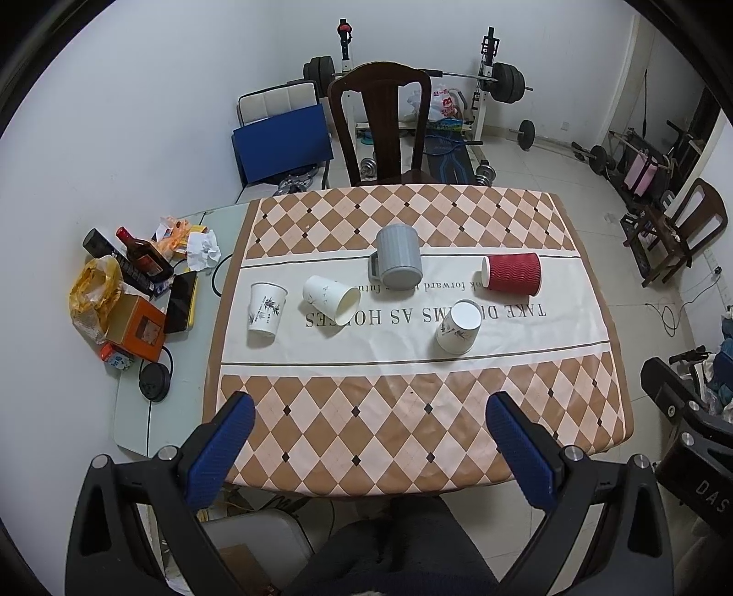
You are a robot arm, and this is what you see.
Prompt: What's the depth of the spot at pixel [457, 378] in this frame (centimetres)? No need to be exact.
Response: About 46 cm.

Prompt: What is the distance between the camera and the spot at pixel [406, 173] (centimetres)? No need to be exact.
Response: About 119 cm.

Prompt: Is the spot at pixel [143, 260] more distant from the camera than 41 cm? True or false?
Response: True.

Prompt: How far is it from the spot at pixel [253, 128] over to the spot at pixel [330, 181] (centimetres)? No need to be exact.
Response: About 51 cm.

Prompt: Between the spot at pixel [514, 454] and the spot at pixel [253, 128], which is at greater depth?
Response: The spot at pixel [253, 128].

